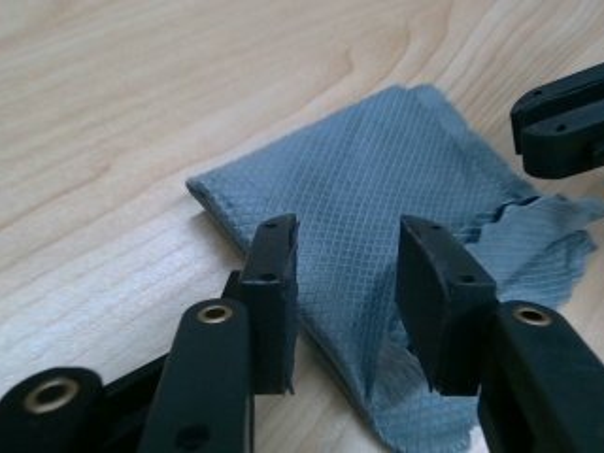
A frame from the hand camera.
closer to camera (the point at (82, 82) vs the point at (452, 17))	The point at (82, 82).
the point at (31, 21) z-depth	18 centimetres.
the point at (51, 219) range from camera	14 centimetres.
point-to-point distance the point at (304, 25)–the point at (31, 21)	13 centimetres.
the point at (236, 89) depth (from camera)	18 centimetres.
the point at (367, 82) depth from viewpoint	21 centimetres.
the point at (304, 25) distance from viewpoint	22 centimetres.
